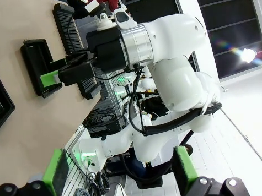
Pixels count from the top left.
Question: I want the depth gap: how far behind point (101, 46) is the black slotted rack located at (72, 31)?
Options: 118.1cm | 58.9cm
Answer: 58.9cm

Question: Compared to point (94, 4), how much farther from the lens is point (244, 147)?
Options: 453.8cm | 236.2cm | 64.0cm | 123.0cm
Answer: 236.2cm

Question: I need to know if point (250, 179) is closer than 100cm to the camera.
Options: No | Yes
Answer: No

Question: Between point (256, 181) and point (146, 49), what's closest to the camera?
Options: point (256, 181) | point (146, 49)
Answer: point (146, 49)

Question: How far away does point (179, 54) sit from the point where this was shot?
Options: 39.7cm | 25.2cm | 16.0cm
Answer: 39.7cm

